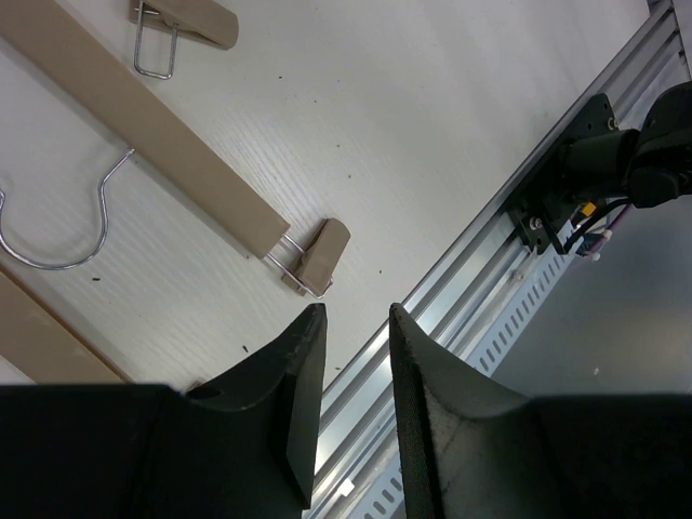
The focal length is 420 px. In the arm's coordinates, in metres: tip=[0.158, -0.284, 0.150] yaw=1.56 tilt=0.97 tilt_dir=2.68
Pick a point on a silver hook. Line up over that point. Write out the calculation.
Silver hook: pixel (8, 249)
Where the gripper would land: (238, 284)
Offset right in the picture ≈ -0.114 m
Offset up in the picture ≈ 0.023 m
Picture right, in the arm's axes = (cos(yaw), sin(yaw)) = (cos(1.56), sin(1.56)) = (0.011, 1.000)
Picture up, in the arm's axes = (-sin(yaw), cos(yaw)) = (-1.000, 0.011)
Move = offset right × picture right + offset up × picture up = -0.114 × (0.011, 1.000) + 0.023 × (-1.000, 0.011) = (-0.024, -0.114) m
Goal = tip + move = (0.158, -0.284) + (-0.024, -0.114) = (0.134, -0.398) m
Distance to move = √((-0.024)² + (-0.114)²) = 0.116 m
Lined up already (within 0.02 m)? 0.116 ≥ 0.02, so no
